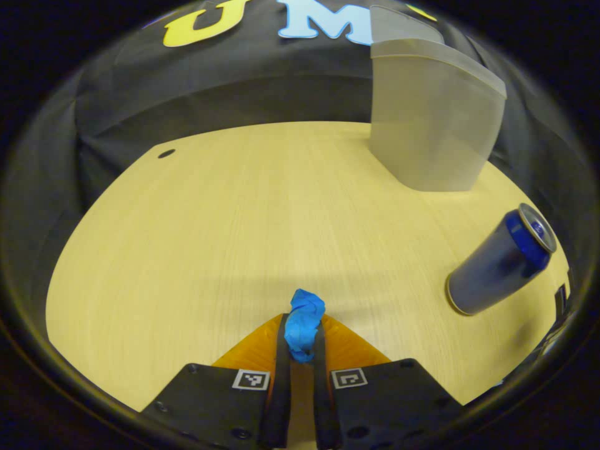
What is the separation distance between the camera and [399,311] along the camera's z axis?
14.7cm

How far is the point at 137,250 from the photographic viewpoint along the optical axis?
19.9 cm

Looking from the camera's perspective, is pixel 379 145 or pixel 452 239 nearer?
pixel 452 239

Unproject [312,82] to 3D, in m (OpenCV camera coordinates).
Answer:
(0.046, -0.538, 0.501)

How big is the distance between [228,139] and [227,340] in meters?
0.527

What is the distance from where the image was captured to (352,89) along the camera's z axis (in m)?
0.522

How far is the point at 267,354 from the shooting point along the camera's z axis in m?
0.080

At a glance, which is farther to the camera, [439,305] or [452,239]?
[452,239]

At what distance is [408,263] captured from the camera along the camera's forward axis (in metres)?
0.184

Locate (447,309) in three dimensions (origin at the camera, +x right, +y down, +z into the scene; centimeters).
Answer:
(14.7, 9.3, 14.0)

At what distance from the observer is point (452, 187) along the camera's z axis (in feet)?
0.886

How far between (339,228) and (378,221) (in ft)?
0.171

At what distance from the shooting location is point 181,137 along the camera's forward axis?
589 mm

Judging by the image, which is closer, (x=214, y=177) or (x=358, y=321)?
(x=358, y=321)

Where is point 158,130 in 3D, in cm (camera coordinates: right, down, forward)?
(-54.2, -42.3, 54.5)

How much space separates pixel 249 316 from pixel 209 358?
5.8 cm

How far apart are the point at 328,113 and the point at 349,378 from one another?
756mm

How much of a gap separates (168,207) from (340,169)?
0.956ft

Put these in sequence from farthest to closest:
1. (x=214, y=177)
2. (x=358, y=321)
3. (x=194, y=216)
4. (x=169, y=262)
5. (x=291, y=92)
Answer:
(x=291, y=92)
(x=214, y=177)
(x=194, y=216)
(x=169, y=262)
(x=358, y=321)

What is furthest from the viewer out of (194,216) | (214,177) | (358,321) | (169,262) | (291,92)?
(291,92)

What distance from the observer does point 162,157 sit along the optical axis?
1.413 ft

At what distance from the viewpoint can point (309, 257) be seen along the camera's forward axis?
0.639ft

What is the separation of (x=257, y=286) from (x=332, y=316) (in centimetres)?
7.3
